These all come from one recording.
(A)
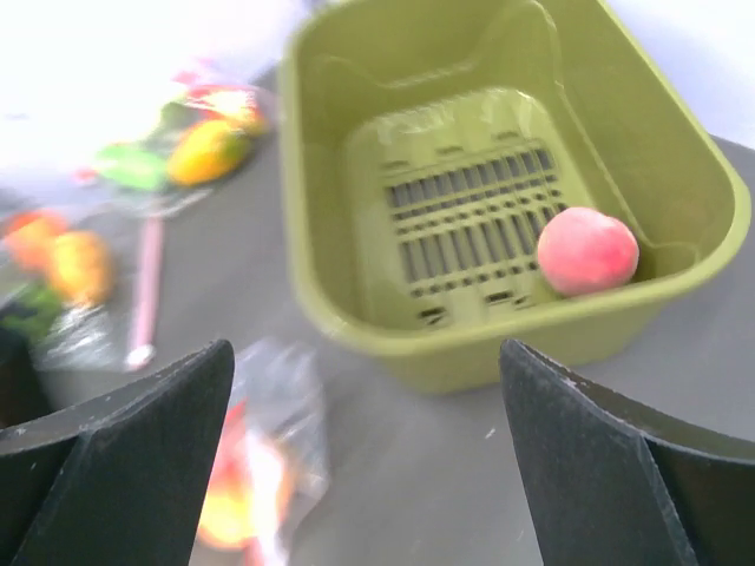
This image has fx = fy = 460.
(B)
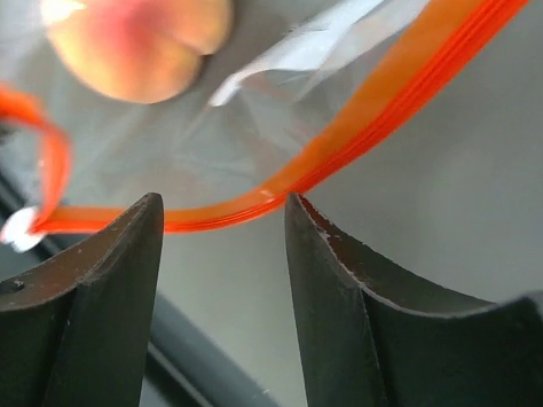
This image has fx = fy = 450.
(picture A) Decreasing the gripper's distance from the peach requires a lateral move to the right.
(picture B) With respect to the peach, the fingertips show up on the right side of the frame.
